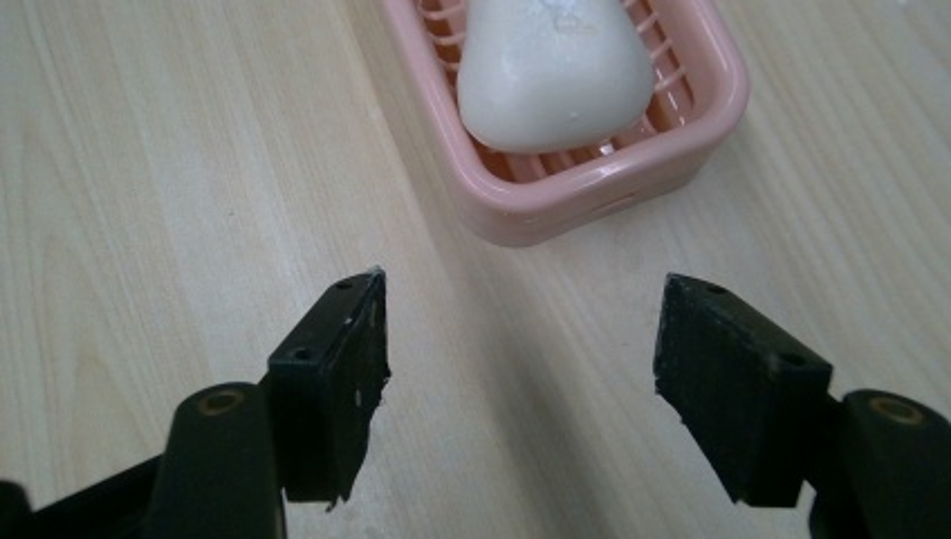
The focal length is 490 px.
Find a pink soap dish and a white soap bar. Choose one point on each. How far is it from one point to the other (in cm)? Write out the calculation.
Pink soap dish: pixel (525, 196), depth ≈ 12.6 cm
White soap bar: pixel (557, 70), depth ≈ 11.6 cm
Gap across the image ≈ 2.9 cm
Depth gap = 12.6 - 11.6 = 1.0 cm
Distance = sqrt(gap across the image^2 + depth gap^2) = sqrt(2.9^2 + 1.0^2) = 3.1 cm
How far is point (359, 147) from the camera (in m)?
0.166
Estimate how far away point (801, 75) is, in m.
0.164
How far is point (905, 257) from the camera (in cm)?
15.3
